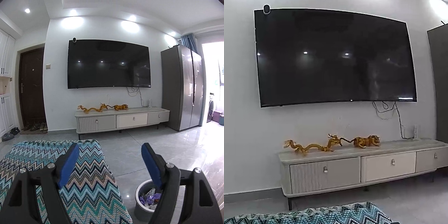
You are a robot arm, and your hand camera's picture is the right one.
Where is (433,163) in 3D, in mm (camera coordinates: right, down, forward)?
(1004, 455, 1927)

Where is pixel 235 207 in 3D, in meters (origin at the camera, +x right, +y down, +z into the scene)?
(-0.838, 0.779, 1.483)

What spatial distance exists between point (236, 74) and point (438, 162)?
206.7cm

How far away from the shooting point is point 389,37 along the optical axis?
2005 mm

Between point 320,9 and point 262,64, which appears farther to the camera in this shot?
point 320,9

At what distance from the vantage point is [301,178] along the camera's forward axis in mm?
1471

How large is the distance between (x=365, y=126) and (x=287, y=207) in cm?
101.0

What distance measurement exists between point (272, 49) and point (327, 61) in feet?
1.538

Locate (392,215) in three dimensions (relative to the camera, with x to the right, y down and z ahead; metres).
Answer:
(0.435, 0.704, 1.328)

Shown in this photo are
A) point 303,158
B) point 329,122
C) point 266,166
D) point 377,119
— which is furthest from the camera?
point 377,119

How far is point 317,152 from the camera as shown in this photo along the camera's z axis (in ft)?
5.433

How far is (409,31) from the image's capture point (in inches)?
85.99

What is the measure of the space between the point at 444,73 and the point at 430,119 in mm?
566

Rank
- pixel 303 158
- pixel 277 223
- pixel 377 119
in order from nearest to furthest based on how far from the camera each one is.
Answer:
pixel 277 223 < pixel 303 158 < pixel 377 119

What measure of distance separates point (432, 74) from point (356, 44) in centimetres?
102.7

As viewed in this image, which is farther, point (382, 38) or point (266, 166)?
point (382, 38)

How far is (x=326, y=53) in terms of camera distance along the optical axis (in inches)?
70.01

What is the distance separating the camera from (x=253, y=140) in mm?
1619

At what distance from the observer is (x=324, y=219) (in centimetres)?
50.0

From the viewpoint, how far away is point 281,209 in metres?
1.455

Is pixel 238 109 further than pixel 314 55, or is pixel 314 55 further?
pixel 314 55

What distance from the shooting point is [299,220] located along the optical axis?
1.594 ft

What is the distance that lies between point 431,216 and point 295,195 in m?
1.043
